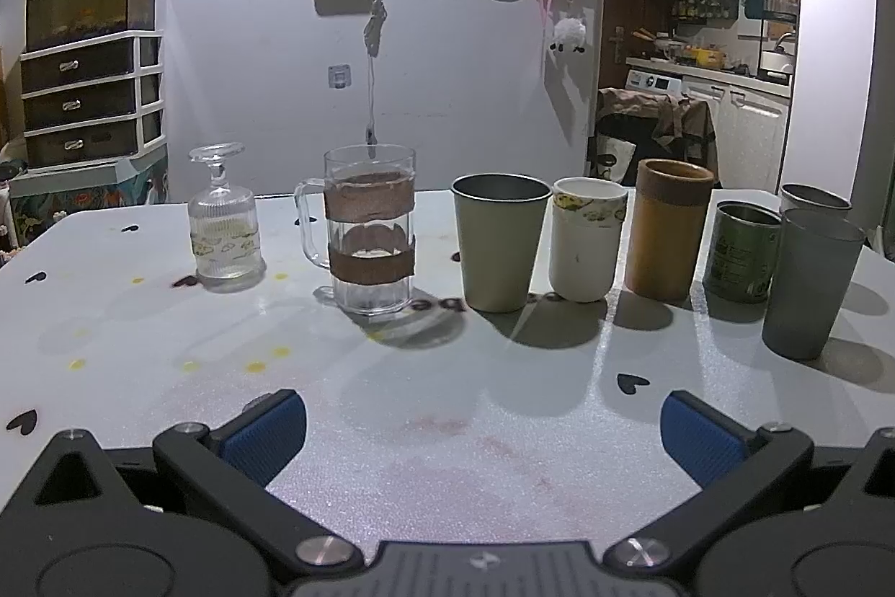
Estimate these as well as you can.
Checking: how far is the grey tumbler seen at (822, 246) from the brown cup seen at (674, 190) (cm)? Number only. 13.9
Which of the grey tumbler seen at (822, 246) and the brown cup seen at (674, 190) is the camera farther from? brown cup
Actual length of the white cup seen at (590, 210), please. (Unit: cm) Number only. 11.1
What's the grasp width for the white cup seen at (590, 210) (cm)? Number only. 5.8
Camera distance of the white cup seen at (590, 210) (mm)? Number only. 428
